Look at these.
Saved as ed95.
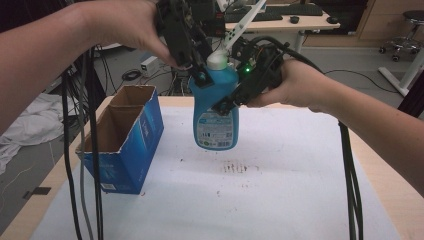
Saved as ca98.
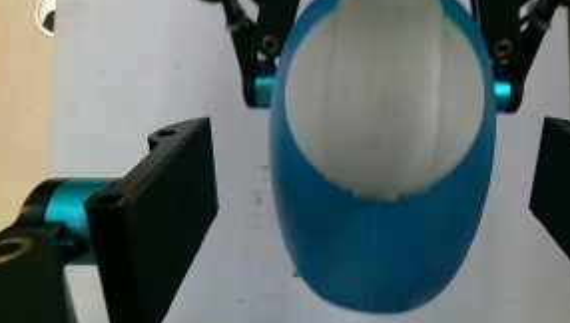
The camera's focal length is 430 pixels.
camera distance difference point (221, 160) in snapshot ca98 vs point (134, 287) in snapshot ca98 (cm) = 34.8
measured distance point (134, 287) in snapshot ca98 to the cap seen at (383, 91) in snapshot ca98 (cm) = 5.5
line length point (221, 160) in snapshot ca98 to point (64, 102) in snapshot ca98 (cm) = 16.9
